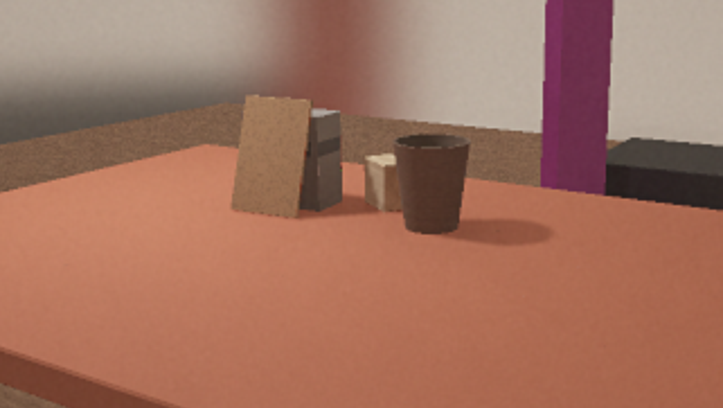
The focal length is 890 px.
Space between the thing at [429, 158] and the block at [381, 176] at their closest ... 4cm
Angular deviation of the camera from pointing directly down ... 75°
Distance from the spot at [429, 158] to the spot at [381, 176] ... 12cm
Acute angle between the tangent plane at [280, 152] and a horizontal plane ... 72°
